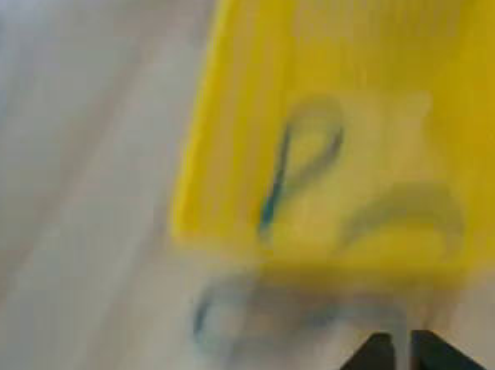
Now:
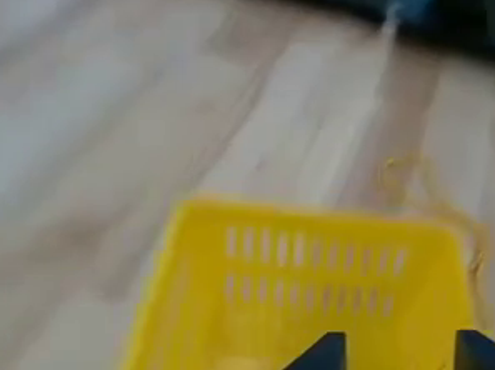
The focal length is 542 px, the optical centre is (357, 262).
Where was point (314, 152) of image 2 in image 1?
out of view
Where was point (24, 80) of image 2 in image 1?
out of view
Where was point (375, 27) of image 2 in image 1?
out of view
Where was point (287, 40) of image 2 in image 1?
out of view
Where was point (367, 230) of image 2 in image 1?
out of view
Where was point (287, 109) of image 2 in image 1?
out of view
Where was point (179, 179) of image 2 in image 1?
out of view
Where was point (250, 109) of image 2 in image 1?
out of view
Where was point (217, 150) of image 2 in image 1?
out of view
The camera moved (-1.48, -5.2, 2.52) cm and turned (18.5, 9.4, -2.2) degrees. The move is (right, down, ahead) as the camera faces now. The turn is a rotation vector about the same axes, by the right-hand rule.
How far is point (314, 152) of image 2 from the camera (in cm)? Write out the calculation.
In image 1: out of view, so can't triangulate
Depth by eye ≈ 34.6 cm
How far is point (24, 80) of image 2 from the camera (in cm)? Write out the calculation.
In image 1: out of view, so can't triangulate
Depth by eye ≈ 35.3 cm
